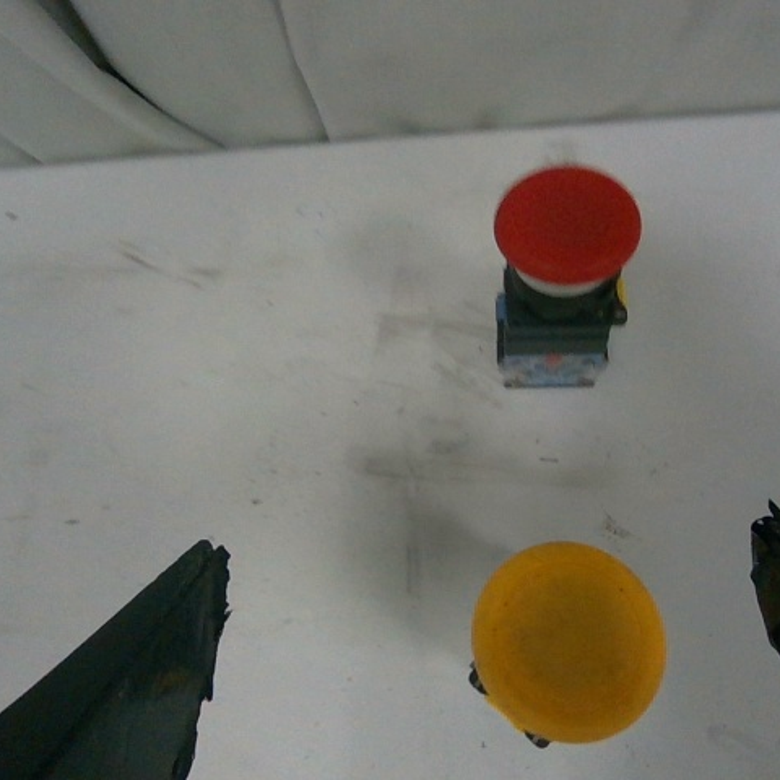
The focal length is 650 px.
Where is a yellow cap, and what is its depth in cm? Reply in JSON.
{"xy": [569, 642], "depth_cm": 12.7}
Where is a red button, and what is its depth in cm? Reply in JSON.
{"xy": [564, 268], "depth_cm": 16.4}
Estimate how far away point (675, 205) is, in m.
0.257
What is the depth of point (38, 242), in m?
0.293
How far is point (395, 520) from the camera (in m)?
0.219
